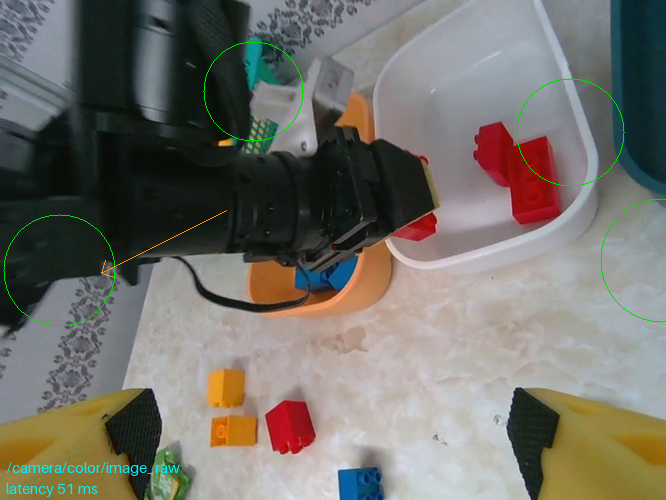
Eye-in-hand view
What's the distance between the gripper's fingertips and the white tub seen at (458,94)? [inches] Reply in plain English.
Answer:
Straight-line range from the fingertips to the white tub seen at (458,94): 16.0 inches.
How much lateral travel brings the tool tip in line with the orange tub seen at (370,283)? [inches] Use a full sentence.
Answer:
Relative to the jaws, the side-to-side position of the orange tub seen at (370,283) is 1.3 inches right.
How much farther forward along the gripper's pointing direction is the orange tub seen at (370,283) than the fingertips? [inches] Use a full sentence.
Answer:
The forward offset of the orange tub seen at (370,283) from the gripper's fingertips along the gripper's pointing direction is 10.0 inches.
